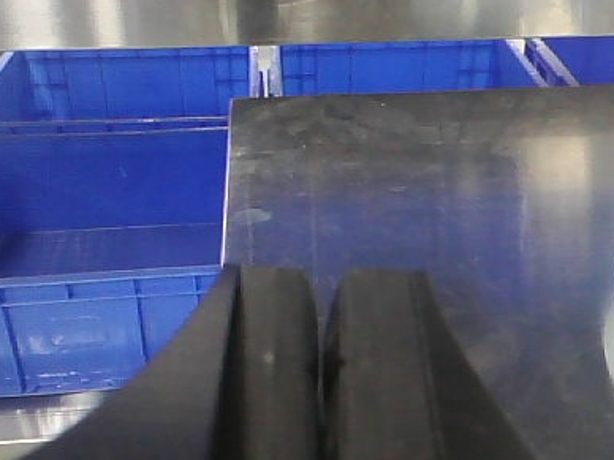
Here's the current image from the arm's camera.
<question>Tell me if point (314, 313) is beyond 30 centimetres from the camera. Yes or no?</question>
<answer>No.</answer>
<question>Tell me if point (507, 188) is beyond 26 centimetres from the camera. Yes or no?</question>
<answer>Yes.</answer>
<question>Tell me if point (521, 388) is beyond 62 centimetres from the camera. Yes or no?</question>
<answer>No.</answer>
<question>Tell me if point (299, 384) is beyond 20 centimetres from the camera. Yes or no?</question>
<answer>No.</answer>
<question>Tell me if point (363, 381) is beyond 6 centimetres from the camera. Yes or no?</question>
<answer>Yes.</answer>
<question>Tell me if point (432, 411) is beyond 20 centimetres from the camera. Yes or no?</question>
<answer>No.</answer>
